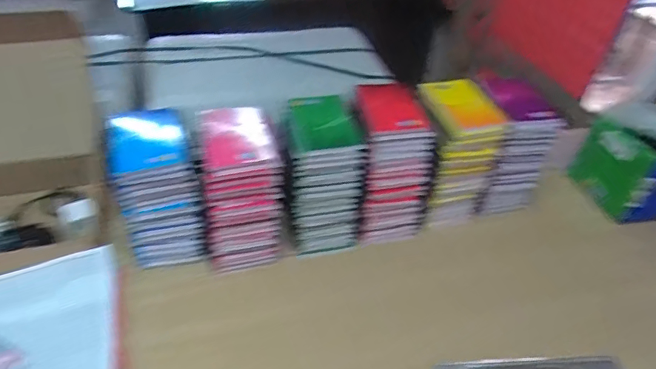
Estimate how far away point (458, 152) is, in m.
0.745
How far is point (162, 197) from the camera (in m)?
0.642
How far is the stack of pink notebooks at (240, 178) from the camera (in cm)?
73.1
